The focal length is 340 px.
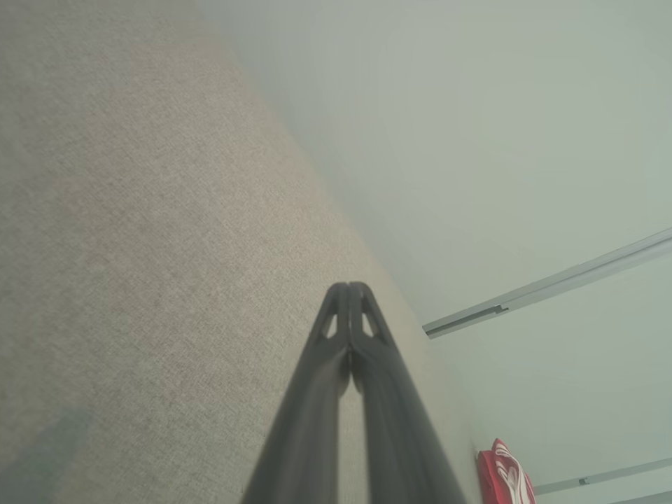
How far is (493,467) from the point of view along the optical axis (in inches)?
18.78

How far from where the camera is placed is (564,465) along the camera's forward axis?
1.148 metres

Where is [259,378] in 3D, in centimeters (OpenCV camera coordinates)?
(-4.8, 7.9, 21.8)

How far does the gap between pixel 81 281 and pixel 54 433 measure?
6.1 centimetres

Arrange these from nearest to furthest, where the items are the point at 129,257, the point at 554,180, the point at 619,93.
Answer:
the point at 129,257 < the point at 619,93 < the point at 554,180

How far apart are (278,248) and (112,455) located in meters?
0.173

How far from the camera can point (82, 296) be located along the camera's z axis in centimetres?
15.5

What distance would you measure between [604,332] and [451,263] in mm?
463

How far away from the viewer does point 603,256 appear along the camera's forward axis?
2.469ft

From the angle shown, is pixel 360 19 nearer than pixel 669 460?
Yes

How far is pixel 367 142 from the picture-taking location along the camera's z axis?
71.0cm

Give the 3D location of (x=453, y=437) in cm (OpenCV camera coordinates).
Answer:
(15.8, 25.2, 46.3)

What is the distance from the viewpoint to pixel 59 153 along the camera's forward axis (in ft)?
0.552

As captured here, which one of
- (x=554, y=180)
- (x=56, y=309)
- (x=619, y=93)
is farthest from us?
(x=554, y=180)

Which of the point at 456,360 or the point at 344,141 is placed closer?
the point at 344,141

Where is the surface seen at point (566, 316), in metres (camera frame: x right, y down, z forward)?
(0.597, 0.169, 0.863)

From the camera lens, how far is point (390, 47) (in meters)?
0.606

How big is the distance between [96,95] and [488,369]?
1.078m

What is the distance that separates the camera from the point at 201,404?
0.182 metres

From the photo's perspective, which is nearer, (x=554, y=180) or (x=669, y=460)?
(x=554, y=180)

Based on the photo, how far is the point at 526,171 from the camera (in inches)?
27.13

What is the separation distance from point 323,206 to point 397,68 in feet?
1.236

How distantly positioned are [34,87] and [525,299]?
954 mm
